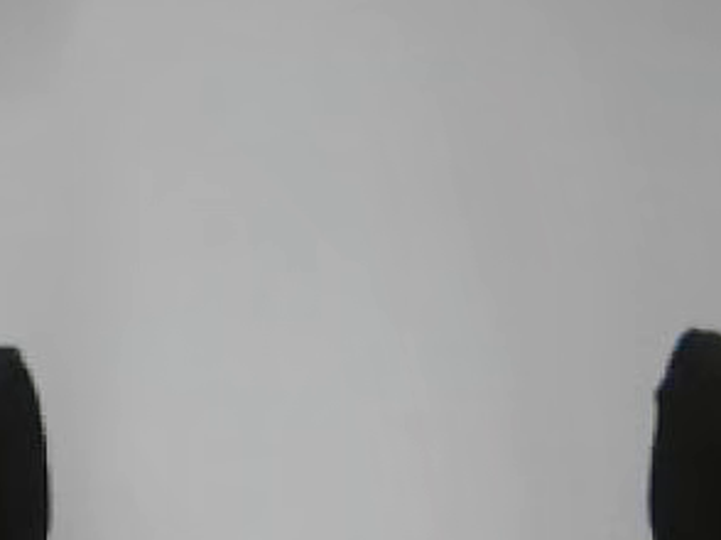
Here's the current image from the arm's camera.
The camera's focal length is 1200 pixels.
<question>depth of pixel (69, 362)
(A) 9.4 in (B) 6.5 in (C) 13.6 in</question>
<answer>C</answer>
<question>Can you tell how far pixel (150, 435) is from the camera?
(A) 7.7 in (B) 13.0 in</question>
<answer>B</answer>
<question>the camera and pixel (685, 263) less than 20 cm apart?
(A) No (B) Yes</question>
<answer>A</answer>
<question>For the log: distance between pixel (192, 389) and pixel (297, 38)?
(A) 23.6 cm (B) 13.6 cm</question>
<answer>B</answer>
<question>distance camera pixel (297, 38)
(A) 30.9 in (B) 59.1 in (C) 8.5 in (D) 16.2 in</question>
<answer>D</answer>
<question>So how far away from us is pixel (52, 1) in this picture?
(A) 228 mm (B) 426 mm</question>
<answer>B</answer>
